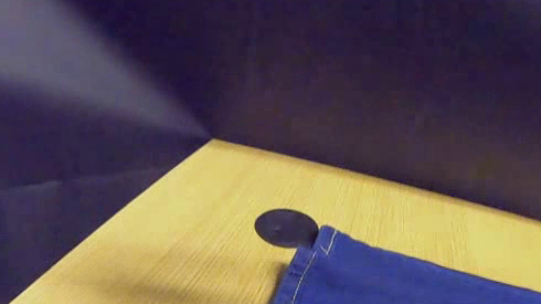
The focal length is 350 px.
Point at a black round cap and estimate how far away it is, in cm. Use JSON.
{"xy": [285, 226], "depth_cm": 29.3}
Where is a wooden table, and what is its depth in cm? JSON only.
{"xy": [140, 265], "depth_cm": 23.8}
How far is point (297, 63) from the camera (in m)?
0.30
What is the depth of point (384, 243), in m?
0.28
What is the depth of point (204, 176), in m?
0.35
